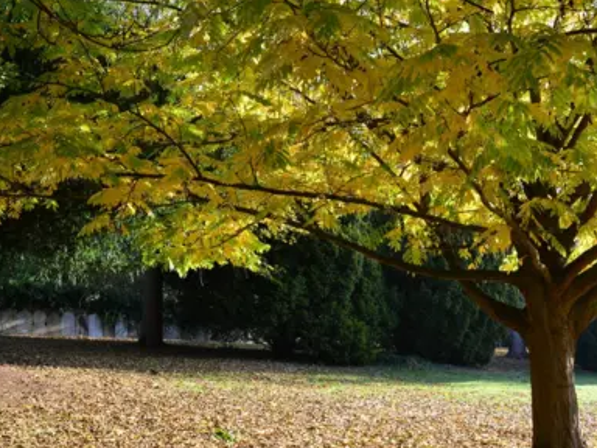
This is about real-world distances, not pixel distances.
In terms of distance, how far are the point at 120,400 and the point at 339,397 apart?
11.9ft

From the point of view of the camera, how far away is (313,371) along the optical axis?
1805cm

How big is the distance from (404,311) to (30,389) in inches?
470

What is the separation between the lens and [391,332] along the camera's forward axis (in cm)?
2195

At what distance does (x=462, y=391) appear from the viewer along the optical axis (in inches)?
624

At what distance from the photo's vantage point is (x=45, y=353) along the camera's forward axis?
706 inches

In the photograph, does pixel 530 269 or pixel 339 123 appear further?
pixel 530 269

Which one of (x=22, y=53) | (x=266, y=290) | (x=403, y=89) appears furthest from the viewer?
(x=266, y=290)

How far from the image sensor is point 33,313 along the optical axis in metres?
27.8

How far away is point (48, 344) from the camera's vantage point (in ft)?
67.0

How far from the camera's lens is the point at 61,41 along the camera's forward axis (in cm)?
529

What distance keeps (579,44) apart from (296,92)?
117 inches

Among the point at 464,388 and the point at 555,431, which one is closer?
the point at 555,431

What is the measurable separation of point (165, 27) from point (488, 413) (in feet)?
27.8

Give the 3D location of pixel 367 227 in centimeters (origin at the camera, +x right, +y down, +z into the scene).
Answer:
(111, 6, 1357)

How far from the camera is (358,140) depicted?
4922 mm

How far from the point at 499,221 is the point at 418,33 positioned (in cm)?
231

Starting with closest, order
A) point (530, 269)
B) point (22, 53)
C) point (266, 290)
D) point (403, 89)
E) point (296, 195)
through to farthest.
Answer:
point (403, 89)
point (296, 195)
point (530, 269)
point (22, 53)
point (266, 290)

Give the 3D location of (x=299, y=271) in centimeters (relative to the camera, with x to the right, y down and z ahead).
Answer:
(2, 109, 1966)

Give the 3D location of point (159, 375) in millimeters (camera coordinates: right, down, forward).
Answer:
(-2512, 2732, 15376)

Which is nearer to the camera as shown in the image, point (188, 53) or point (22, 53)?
point (188, 53)

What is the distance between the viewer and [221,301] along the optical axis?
2008cm

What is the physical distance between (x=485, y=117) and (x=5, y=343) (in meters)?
17.8
